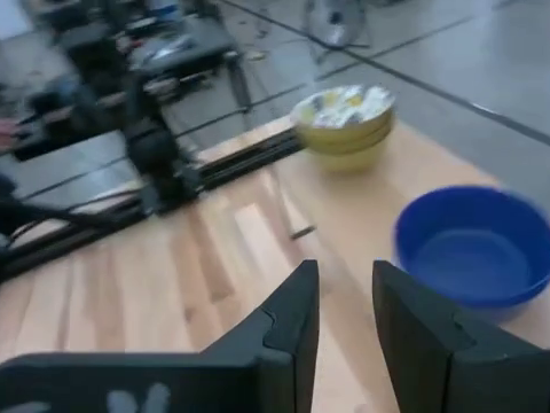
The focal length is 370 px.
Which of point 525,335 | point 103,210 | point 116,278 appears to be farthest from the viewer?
point 103,210

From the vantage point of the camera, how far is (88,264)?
2.384 feet

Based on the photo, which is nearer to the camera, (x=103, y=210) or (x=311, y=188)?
(x=311, y=188)

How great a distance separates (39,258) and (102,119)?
0.401m

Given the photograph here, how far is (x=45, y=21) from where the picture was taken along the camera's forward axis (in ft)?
1.685

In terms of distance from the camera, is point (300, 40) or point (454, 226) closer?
point (454, 226)

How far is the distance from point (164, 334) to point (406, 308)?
536mm

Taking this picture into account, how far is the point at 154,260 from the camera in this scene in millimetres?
680

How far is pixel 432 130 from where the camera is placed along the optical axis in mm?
2038

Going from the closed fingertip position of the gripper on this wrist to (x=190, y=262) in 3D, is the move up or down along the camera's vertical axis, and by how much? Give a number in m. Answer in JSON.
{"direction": "down", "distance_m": 0.076}

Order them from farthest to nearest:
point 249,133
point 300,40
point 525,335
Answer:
point 300,40 > point 249,133 > point 525,335

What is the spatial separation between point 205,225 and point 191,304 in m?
0.179

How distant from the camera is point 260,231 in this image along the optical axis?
0.663m

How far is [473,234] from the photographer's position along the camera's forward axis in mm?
325

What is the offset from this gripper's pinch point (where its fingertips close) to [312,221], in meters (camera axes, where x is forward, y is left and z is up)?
(0.316, -0.022, 0.002)

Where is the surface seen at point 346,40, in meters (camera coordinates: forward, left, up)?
(3.600, -0.706, 1.621)

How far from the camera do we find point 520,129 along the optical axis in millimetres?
1826

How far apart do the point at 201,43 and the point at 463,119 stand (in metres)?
1.555

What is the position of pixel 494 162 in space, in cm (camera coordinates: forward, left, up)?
(168.7, -105.0, 21.1)

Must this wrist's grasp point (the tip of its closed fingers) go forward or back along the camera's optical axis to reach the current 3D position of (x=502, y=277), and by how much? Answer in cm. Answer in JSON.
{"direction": "forward", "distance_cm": 18.6}

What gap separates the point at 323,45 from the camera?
3661mm

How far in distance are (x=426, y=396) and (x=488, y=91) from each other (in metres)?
2.572

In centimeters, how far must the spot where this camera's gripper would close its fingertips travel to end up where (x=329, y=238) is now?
29.0

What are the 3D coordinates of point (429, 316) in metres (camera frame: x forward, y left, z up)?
(0.069, -0.030, -0.021)

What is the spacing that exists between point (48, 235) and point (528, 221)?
841mm

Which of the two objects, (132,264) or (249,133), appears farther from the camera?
(249,133)

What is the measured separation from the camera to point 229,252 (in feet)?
2.112
